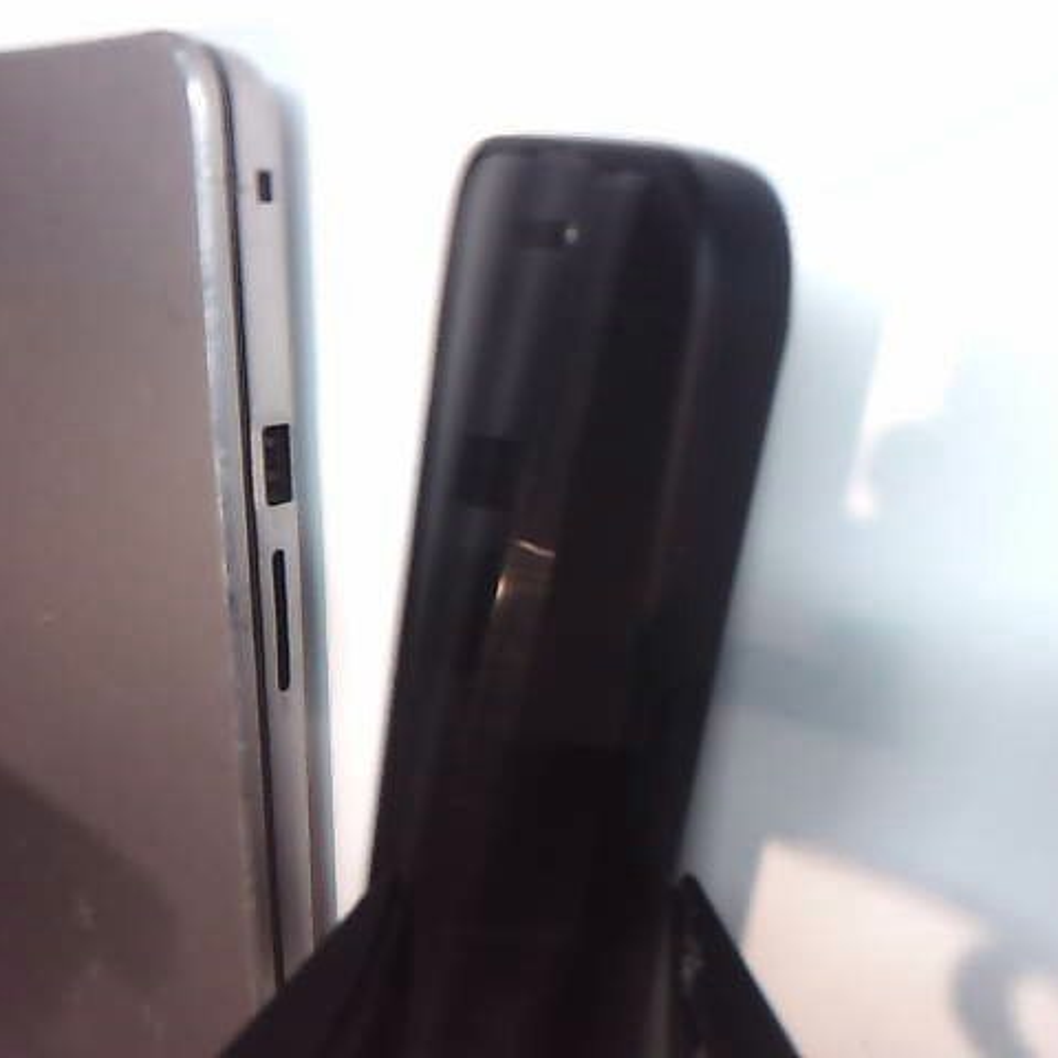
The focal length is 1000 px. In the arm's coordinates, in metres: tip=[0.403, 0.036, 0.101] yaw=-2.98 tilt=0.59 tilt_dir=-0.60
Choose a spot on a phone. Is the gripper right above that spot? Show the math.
Phone: pixel (583, 530)
Where the gripper would land: (760, 721)
Gap right in the image ≈ -0.013 m
Gap up in the image ≈ 0.032 m
Image right, in the arm's axes = (cos(yaw), sin(yaw)) = (cos(-2.98), sin(-2.98)) = (-0.987, -0.161)
Image up, in the arm's axes = (-sin(yaw), cos(yaw)) = (0.161, -0.987)
Move = gap right × image right + gap up × image up = -0.013 × (-0.987, -0.161) + 0.032 × (0.161, -0.987) = (0.018, -0.029) m
Target = tip + move = (0.403, 0.036) + (0.018, -0.029) = (0.421, 0.007) m
Length of the move = √(0.018² + (-0.029)²) = 0.034 m
Lined up (within 0.02 m)? 0.034 ≥ 0.02, so no
